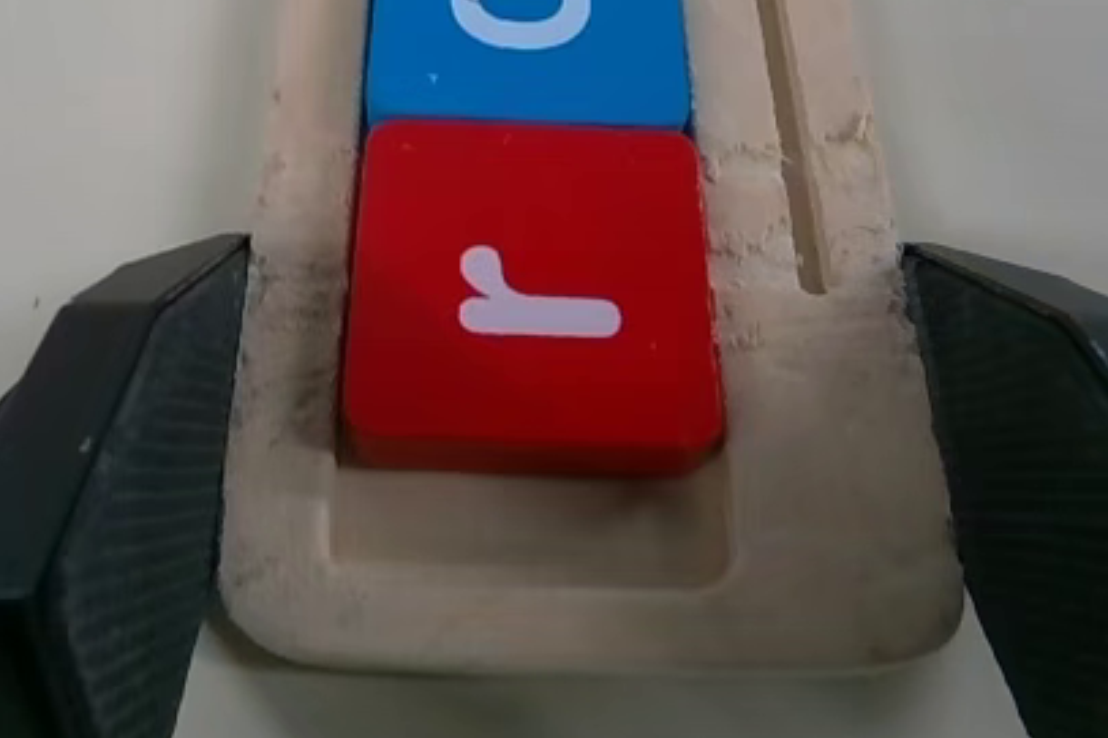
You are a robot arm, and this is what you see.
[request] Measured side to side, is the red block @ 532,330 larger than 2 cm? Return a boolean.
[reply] True
